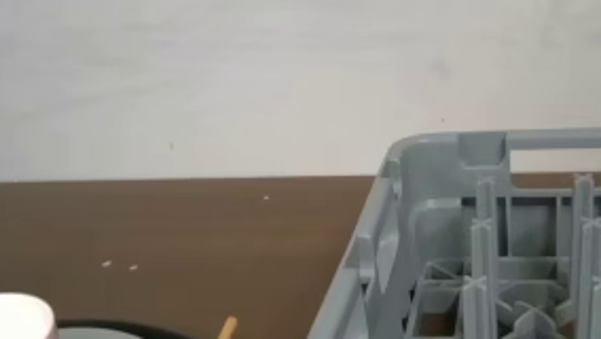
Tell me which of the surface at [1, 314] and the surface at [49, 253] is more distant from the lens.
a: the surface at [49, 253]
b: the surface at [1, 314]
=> a
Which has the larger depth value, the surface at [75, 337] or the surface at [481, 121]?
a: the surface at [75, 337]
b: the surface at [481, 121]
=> b
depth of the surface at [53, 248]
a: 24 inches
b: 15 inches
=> a
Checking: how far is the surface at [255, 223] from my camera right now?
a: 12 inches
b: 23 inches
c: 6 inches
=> b
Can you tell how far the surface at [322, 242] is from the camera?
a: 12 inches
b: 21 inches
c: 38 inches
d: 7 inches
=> b
